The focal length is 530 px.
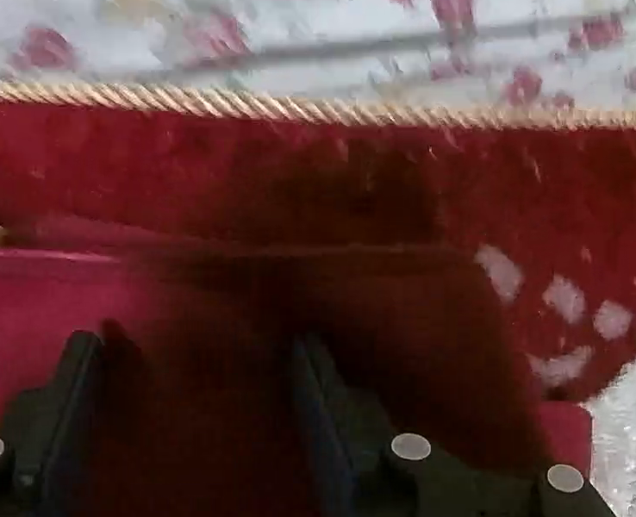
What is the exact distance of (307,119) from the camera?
0.227 metres

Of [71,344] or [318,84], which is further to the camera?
[318,84]

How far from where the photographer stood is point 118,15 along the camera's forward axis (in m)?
0.192

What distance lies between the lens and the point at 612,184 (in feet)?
0.744

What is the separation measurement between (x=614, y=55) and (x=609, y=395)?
6.16 inches

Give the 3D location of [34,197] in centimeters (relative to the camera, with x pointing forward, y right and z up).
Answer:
(19.0, -11.3, 2.4)

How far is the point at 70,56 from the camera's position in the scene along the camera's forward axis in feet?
0.662

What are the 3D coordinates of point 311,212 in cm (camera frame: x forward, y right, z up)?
(21.1, -0.2, 1.8)

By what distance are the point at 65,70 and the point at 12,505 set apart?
0.200m

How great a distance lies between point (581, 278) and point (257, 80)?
0.162m

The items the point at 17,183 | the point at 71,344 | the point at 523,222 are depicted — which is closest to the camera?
the point at 71,344

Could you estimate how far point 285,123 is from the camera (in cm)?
22.5

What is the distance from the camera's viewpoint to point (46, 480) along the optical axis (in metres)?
0.067

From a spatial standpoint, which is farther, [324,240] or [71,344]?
[324,240]

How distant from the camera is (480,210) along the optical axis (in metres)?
0.217

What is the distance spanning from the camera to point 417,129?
0.231 m

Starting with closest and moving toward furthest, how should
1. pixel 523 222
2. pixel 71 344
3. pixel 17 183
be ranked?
1. pixel 71 344
2. pixel 17 183
3. pixel 523 222

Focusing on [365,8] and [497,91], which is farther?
[497,91]

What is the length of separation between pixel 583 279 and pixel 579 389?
49 millimetres

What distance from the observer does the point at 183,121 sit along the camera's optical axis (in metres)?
0.217

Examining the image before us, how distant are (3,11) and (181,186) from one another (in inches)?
4.50

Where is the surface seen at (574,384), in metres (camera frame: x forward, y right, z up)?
(0.177, 0.097, -0.047)

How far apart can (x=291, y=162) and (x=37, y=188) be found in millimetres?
106
